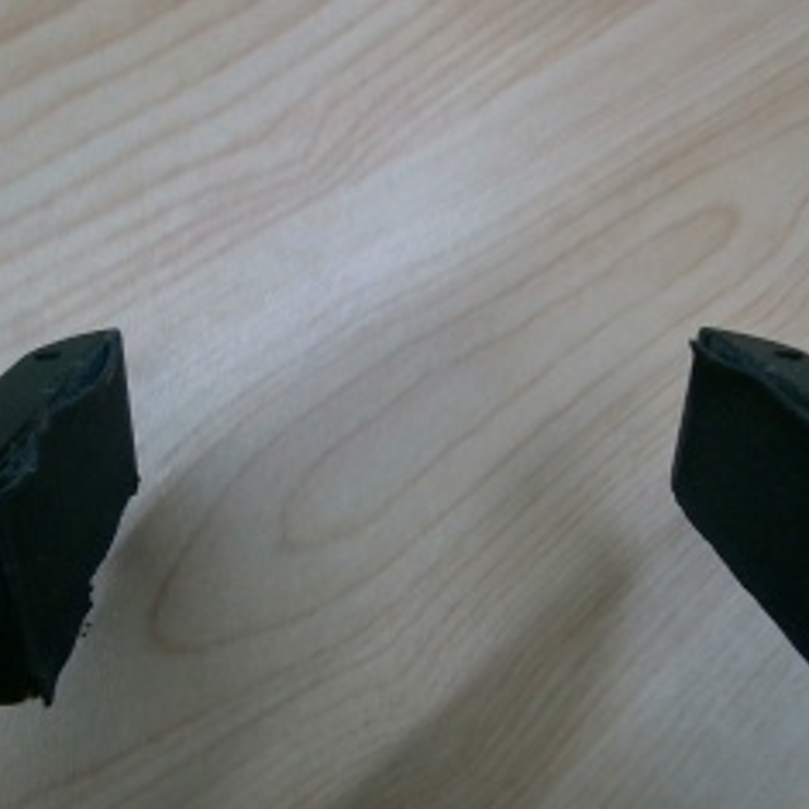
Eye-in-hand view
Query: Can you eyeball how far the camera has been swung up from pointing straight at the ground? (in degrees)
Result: 26 degrees
